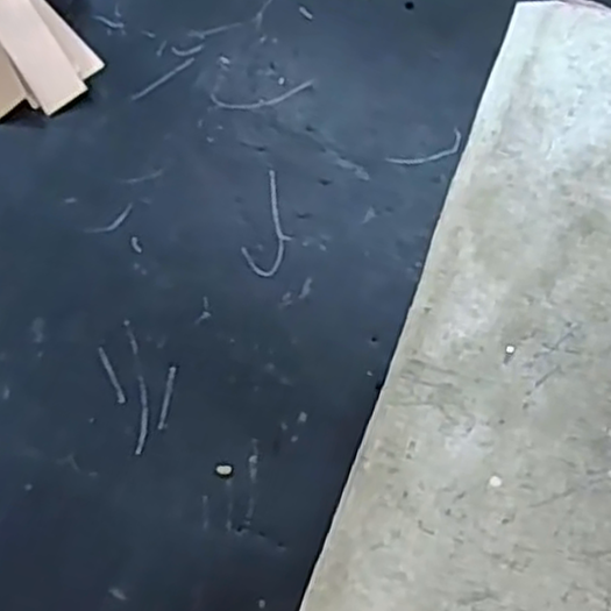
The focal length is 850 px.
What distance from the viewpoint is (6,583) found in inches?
11.45

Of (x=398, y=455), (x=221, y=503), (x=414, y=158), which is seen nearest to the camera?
(x=398, y=455)

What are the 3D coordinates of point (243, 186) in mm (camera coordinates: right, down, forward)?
(-23, -46, 330)

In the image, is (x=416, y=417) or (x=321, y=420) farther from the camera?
(x=321, y=420)

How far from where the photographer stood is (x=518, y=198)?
284 millimetres

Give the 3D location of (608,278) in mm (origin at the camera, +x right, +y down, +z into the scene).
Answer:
(101, -9, 272)

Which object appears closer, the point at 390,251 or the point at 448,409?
the point at 448,409

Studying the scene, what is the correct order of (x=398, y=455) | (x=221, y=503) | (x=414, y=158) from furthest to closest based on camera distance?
(x=414, y=158), (x=221, y=503), (x=398, y=455)

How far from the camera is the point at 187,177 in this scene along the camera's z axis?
1.099 feet

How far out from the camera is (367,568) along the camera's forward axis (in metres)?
0.254

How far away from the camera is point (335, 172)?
328mm

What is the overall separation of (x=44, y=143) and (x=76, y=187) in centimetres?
2.6

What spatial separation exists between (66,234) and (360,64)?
0.429 ft

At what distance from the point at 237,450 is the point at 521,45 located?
0.586 feet

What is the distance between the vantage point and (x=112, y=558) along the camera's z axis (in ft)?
0.944

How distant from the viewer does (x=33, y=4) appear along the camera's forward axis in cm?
35.2

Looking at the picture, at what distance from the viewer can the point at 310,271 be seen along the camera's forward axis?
31.7 centimetres

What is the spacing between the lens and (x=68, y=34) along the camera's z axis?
354 millimetres

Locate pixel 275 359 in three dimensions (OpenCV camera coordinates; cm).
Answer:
(-1.0, 1.9, 30.6)

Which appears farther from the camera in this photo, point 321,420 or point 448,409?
point 321,420

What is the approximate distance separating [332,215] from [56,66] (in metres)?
0.125

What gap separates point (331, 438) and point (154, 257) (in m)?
0.095
